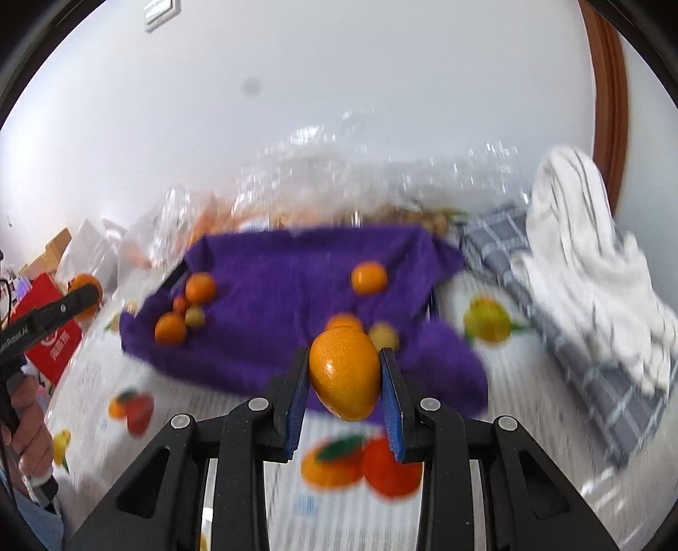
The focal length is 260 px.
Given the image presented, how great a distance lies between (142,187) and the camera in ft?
1.395

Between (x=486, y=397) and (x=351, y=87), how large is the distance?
41.4 cm

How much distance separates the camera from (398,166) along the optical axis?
0.287 metres

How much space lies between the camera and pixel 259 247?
1.126 ft

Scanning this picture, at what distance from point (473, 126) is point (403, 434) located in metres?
0.427

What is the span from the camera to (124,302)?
328mm

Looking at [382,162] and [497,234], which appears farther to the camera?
[382,162]

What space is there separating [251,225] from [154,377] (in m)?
0.247

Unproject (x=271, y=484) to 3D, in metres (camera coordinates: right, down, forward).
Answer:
(-0.051, 0.139, 0.142)

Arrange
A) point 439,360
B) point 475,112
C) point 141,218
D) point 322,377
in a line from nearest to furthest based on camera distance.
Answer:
point 322,377 → point 439,360 → point 475,112 → point 141,218

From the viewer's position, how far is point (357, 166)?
0.325m

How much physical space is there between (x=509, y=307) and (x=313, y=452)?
228mm

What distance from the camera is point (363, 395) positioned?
0.097 m

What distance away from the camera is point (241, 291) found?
0.298 metres

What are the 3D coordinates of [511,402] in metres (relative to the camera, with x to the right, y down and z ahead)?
(0.131, 0.089, 0.160)

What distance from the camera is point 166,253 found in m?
0.357
